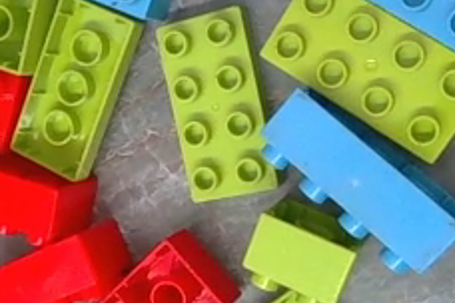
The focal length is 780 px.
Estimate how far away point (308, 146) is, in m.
0.24
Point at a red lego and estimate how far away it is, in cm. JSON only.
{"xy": [76, 270], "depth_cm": 27.6}
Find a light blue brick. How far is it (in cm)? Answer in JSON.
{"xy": [350, 166], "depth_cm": 23.2}
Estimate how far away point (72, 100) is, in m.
0.29
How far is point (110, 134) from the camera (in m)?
0.30
